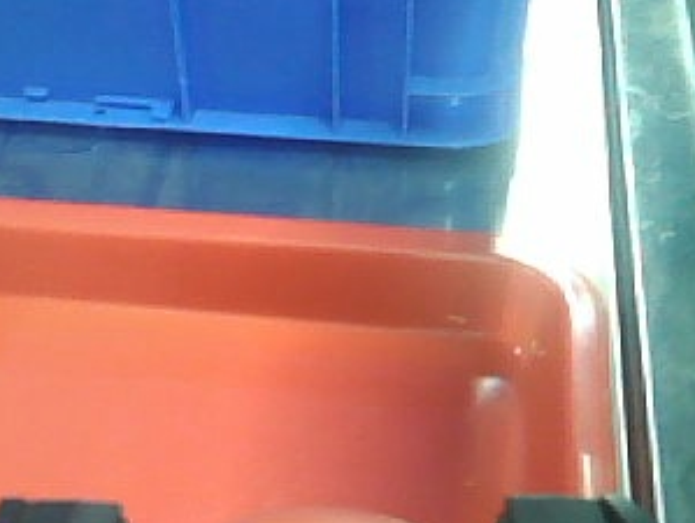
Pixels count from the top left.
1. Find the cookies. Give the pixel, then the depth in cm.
not in view
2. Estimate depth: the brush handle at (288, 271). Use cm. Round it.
not in this picture
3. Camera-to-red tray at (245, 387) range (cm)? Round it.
39
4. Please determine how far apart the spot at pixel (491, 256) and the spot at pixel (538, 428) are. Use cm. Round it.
6
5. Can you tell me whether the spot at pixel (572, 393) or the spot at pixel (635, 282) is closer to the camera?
spot at pixel (572, 393)
